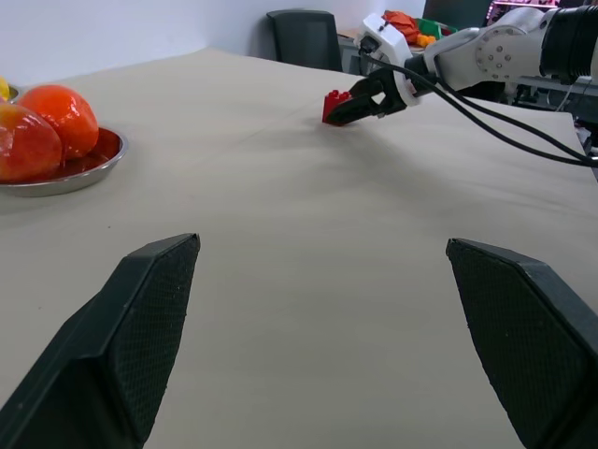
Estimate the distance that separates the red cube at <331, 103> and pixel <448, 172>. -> roughly 0.190m
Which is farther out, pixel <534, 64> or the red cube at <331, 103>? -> The red cube at <331, 103> is the more distant one.
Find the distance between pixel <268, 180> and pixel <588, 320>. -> Roughly 0.335m in a straight line.
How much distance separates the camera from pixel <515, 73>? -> Estimated at 0.367m.
